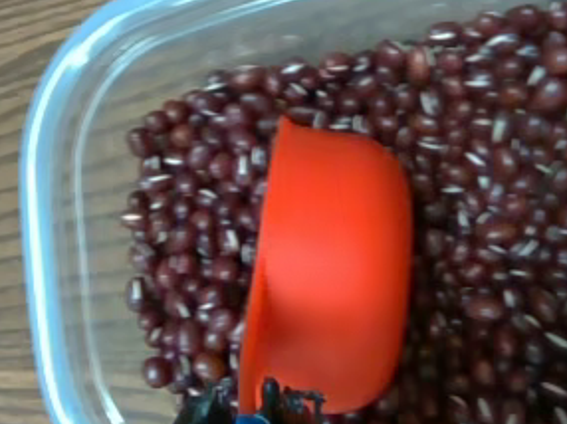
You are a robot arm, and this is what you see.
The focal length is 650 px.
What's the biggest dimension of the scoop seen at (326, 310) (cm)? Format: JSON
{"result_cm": 5.4}
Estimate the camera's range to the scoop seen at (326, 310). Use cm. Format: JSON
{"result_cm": 12.3}
